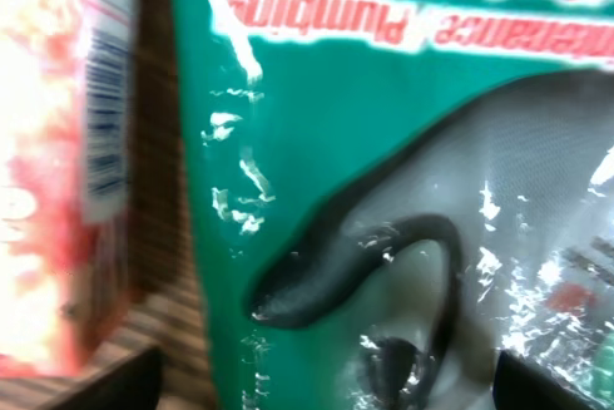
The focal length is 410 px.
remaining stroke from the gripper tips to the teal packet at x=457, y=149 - 0.5 in
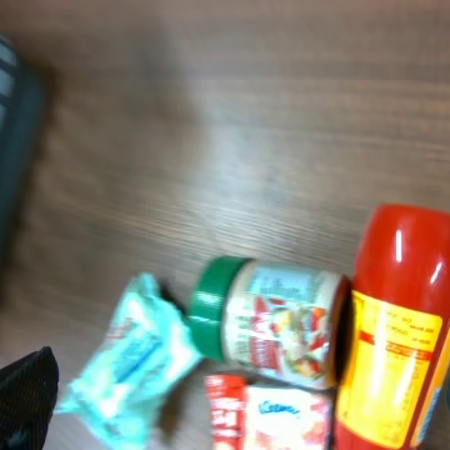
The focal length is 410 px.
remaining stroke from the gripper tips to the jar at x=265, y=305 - 4.2 in
